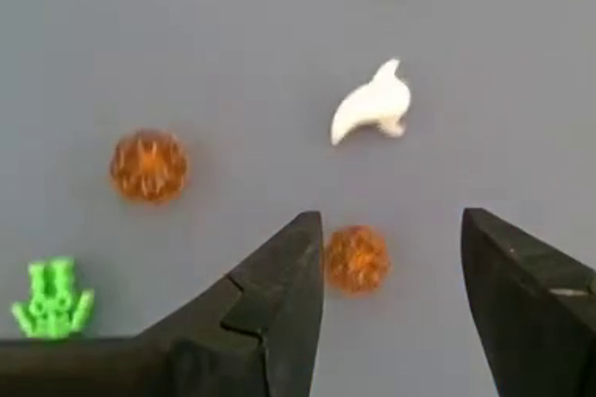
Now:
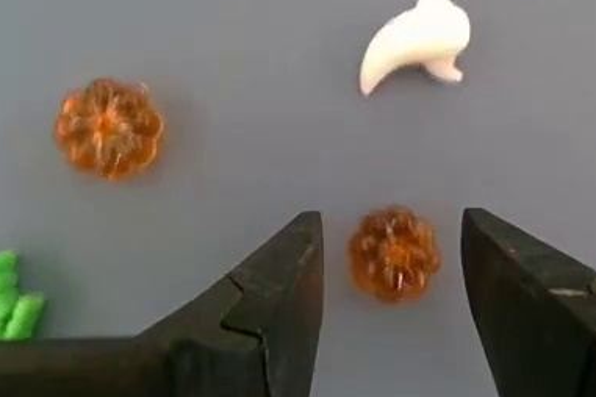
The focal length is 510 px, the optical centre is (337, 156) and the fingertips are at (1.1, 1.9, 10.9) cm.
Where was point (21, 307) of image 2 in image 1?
[84, 299]
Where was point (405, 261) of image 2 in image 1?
[366, 267]
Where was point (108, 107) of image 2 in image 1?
[152, 151]
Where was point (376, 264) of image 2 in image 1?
[343, 269]
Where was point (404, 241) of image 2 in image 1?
[364, 251]
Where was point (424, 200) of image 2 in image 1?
[382, 222]
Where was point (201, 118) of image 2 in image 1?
[215, 159]
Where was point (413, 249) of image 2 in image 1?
[372, 257]
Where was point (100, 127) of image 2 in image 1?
[145, 165]
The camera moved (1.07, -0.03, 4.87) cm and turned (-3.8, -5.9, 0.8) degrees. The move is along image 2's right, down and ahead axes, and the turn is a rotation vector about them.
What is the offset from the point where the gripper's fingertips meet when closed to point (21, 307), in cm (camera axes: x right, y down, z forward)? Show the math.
Same point in image 1: (84, 299)
Lens distortion: small
Without the rotation = (84, 299) rotated by (3.8, 5.9, -0.8) degrees = (152, 261)
Disparity in x = 152 - 21 = 131 px
Pixels from centre = 152 - 337 = -185 px
Depth = (focal length × move right - pixels from centre × move ahead) / disparity = (510 × 1.07 - (-185) × 4.87) / 131 = (545.7 - (-900.95)) / 131 = 1446.65 / 131 = 11.0 cm
Right of the camera = (x - centre x) × depth / focal length = (21 - 337) × 11.0 / 510 = -6.8 cm
Down from the camera = (y - centre y) × depth / focal length = (307 - 156) × 11.0 / 510 = 3.3 cm
Offset = (right, down, depth) - fingertips = (-6.8, 3.3, 11.0) - (1.1, 1.9, 10.9) = (-7.9, 1.4, 0.1) cm
Between the fingers? no
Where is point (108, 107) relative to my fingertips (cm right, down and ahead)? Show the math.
Same point in image 1: (152, 151)
Lens distortion: small
Without the rotation = (152, 151) rotated by (3.8, 5.9, -0.8) degrees = (209, 120)
Disparity in x = 209 - 108 = 101 px
Pixels from centre = 209 - 337 = -128 px
Depth = (focal length × move right - pixels from centre × move ahead) / disparity = (510 × 1.07 - (-128) × 4.87) / 101 = (545.7 - (-623.36)) / 101 = 1169.06 / 101 = 11.6 cm
Right of the camera = (x - centre x) × depth / focal length = (108 - 337) × 11.6 / 510 = -5.2 cm
Down from the camera = (y - centre y) × depth / focal length = (107 - 156) × 11.6 / 510 = -1.1 cm
Offset = (right, down, depth) - fingertips = (-5.2, -1.1, 11.6) - (1.1, 1.9, 10.9) = (-6.3, -3.0, 0.7) cm
Between the fingers? no
